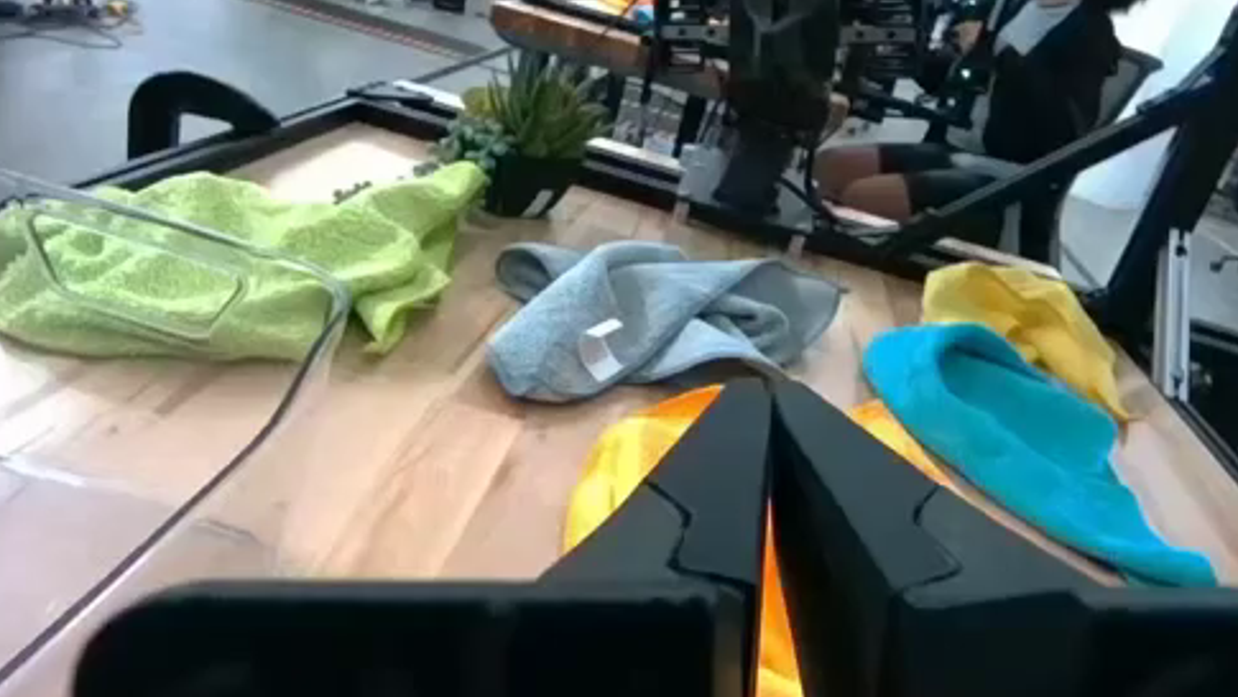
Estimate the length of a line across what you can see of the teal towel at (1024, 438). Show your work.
Physical span: about 23.2 cm
Opposite edges: (883, 335), (1213, 575)
Apparent span = sqrt((1213 - 883)^2 + (575 - 335)^2) = 408 px
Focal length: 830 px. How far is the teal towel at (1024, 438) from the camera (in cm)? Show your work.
Depth = focal length * physical span / apparent span = 830 * 23.2 / 408 = 47.2 cm
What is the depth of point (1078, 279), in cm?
81.8
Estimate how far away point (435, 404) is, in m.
0.409
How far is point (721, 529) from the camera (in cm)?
6.6
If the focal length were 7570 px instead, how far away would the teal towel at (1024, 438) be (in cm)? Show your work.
Depth = focal length * physical span / apparent span = 7570 * 23.2 / 408 = 430.5 cm
